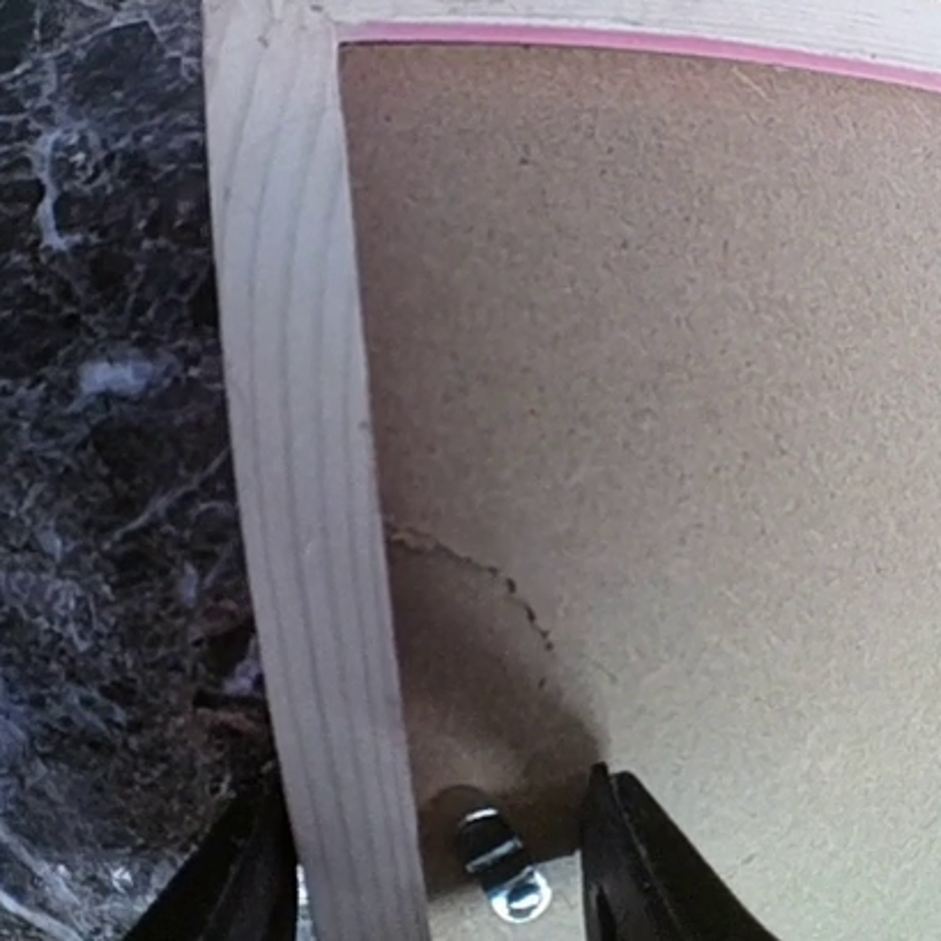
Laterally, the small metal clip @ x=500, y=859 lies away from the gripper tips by 0.8 centimeters right.
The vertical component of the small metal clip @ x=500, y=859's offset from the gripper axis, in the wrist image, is 0.6 centimeters down.
